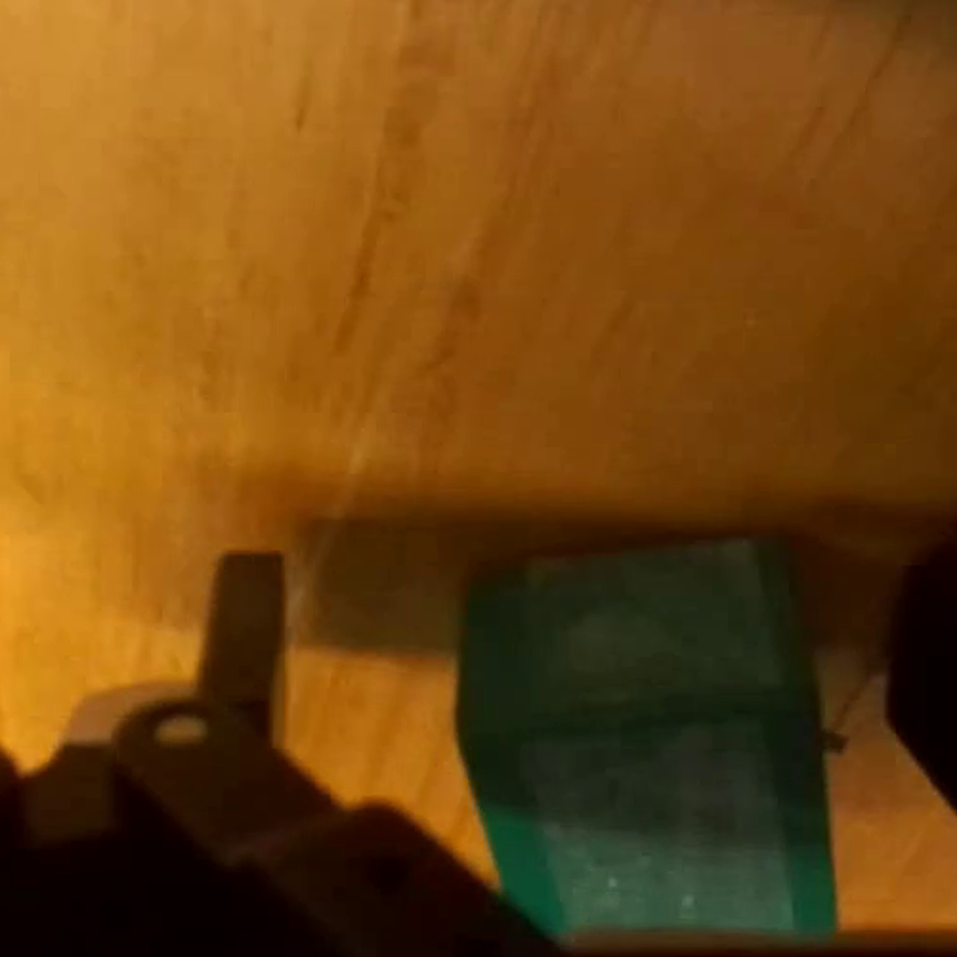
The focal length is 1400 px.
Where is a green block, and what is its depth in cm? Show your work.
Pixel: (661, 744)
Edges: (463, 758), (821, 733)
Span in pixels = √((821 − 463)² + (758 − 733)²) = 359 px
Actual span ≈ 3.7 cm
Distance from the camera = focal length × actual span / span in pixels = 1400 × 3.7 / 359 = 14.4 cm
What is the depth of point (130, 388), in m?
0.165
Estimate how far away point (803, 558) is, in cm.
16.8
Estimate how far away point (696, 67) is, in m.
0.136
